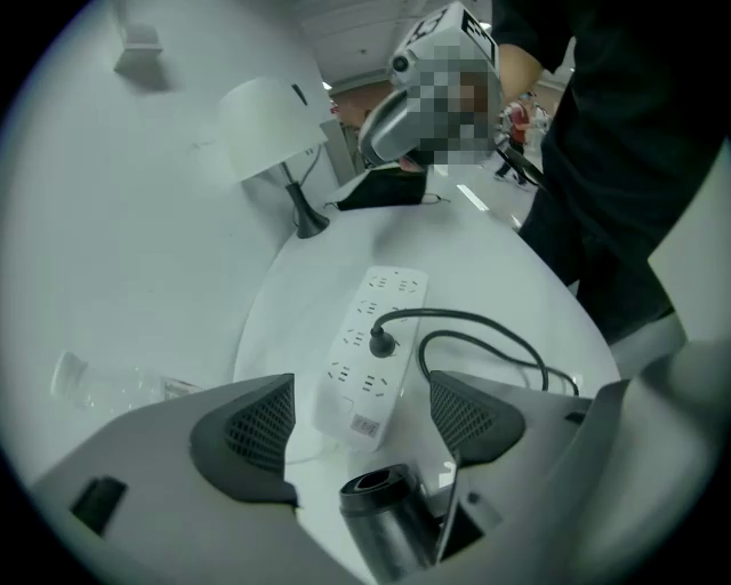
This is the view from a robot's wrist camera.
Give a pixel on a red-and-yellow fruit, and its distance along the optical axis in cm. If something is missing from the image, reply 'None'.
None
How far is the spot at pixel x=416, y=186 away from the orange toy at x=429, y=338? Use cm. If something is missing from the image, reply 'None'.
None
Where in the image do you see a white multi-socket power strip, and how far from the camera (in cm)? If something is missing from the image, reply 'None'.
x=368, y=298, 22.8 centimetres
